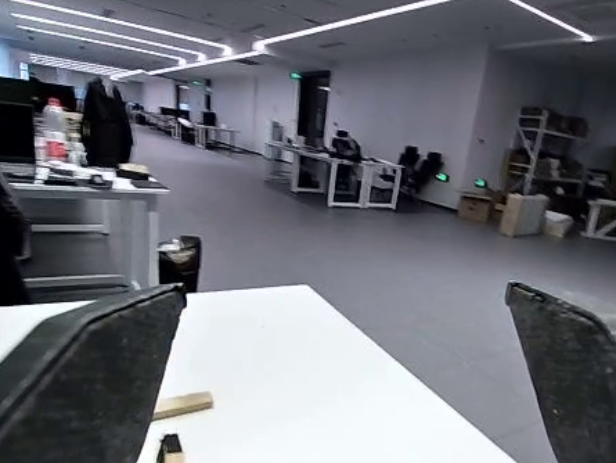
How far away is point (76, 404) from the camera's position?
65mm

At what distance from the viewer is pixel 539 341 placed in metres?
0.08

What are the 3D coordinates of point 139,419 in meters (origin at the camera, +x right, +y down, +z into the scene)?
(-0.033, 0.037, 0.081)

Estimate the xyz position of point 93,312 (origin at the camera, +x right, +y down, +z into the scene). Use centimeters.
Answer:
(-3.7, 1.4, 7.3)

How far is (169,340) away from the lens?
0.09m

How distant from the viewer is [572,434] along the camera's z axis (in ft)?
0.22

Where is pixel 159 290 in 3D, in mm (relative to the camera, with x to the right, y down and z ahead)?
(-32, 13, 92)

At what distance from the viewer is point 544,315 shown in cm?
7.9

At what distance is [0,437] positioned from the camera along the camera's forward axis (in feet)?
0.18

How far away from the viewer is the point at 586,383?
0.211 feet

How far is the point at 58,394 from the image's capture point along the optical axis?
0.204 feet

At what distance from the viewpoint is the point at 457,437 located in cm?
50.7
